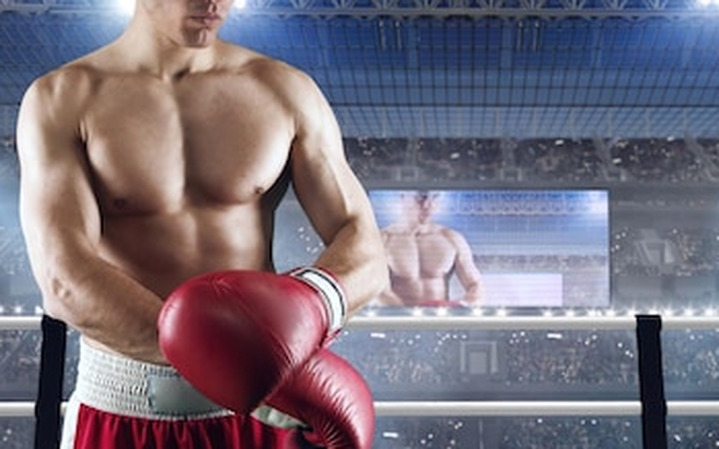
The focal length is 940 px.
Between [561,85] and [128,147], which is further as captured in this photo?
[561,85]

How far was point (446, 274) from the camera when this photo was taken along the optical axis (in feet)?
38.1

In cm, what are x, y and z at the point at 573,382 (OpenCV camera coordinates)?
(298, 220, 1305)

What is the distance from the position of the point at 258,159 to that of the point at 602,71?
1252cm

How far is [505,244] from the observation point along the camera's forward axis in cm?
1174

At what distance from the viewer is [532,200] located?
11.7 metres

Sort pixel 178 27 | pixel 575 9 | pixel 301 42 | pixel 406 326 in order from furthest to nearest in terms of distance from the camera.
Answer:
pixel 301 42 → pixel 575 9 → pixel 406 326 → pixel 178 27

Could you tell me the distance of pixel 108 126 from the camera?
1.25 m

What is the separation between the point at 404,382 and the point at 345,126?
4.78 metres

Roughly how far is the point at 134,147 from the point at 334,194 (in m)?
0.27

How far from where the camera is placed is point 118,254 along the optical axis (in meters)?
1.27

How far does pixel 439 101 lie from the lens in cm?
1493

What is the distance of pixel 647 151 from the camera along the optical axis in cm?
1451

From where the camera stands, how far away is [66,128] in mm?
1240

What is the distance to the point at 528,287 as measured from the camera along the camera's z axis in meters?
11.6

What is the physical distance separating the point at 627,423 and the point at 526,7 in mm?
6072

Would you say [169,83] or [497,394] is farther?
[497,394]

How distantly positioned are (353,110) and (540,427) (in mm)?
5893

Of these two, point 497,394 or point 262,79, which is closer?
point 262,79

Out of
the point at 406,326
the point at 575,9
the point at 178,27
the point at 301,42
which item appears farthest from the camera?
the point at 301,42

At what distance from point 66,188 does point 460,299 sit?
10599 mm

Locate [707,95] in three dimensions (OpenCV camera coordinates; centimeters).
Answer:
(537, -198, 1403)

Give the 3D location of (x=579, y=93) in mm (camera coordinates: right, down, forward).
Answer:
(3358, -1994, 14076)
